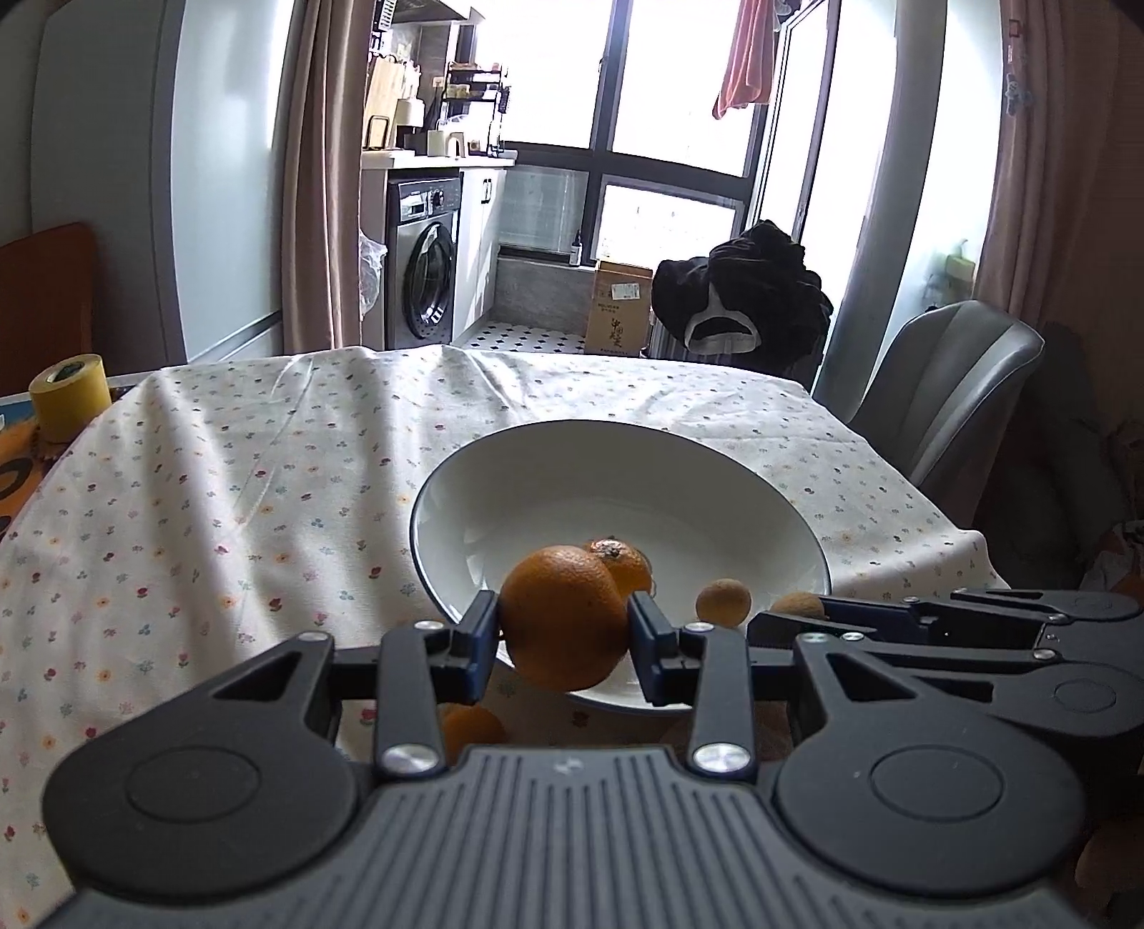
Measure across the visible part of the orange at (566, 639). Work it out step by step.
Actual span ≈ 3.8 cm
Endpoints: (551, 546), (575, 690)
Span in pixels = sqrt((575 - 551)^2 + (690 - 546)^2) = 146 px
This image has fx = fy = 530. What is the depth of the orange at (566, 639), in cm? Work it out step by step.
Distance = focal length * actual span / span in pixels = 530 * 3.8 / 146 = 13.8 cm
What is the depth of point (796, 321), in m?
1.110
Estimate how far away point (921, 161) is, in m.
0.873
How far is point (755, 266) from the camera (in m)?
1.106
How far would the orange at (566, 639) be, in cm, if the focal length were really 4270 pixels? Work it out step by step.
Distance = focal length * actual span / span in pixels = 4270 * 3.8 / 146 = 111.1 cm
